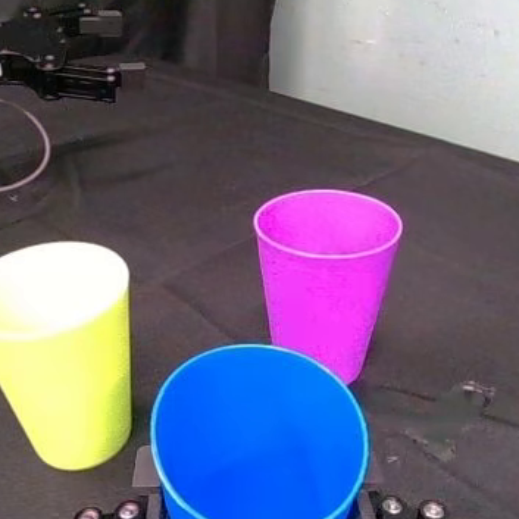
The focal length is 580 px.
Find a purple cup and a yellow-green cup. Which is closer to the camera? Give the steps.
Purple cup: pixel (327, 241), depth ≈ 29.1 cm
Yellow-green cup: pixel (43, 310), depth ≈ 24.6 cm
Comparison: 24.6 < 29.1
Answer: yellow-green cup
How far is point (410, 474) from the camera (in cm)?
23.9
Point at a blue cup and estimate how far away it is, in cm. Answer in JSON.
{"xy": [259, 432], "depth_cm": 18.4}
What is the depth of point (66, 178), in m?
0.508
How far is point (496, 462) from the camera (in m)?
0.242
